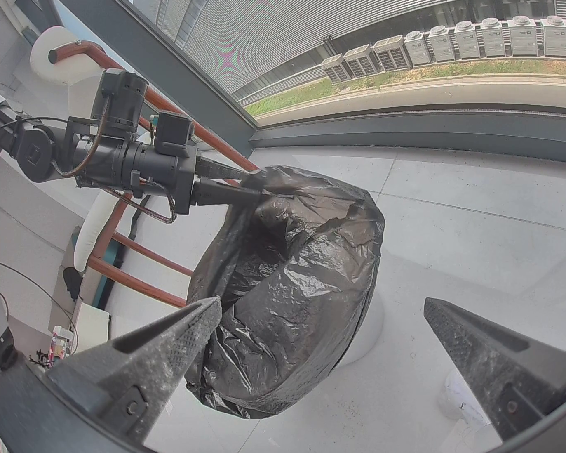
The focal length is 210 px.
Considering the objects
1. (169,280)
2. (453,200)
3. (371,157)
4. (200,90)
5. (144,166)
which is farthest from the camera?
(169,280)

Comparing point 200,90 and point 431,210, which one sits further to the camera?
point 200,90

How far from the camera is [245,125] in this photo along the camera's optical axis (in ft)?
3.254

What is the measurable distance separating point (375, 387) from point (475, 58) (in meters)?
0.648

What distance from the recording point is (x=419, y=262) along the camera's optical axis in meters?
0.331

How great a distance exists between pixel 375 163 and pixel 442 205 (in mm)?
213

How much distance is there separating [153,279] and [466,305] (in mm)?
1563

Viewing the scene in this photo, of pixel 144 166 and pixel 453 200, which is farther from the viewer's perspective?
pixel 453 200

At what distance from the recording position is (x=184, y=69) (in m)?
0.763

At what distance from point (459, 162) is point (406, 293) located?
290mm

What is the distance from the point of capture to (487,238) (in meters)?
0.255

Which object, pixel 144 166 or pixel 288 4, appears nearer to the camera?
pixel 144 166

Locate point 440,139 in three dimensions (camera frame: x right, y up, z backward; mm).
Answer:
(332, 180, -351)

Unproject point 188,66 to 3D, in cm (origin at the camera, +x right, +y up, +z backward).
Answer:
(-44.6, 66.9, -75.9)

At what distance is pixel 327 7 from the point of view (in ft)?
0.994

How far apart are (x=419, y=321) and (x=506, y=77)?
0.491m

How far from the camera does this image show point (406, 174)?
0.417m

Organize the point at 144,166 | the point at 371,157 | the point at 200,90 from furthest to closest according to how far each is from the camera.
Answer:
the point at 200,90 → the point at 371,157 → the point at 144,166

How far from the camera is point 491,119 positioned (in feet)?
0.844

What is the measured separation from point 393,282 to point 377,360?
0.141m

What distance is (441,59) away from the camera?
280mm

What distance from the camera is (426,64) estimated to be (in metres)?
0.308

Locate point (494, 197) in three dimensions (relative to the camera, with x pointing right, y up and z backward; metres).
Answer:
(0.371, 0.040, -0.262)
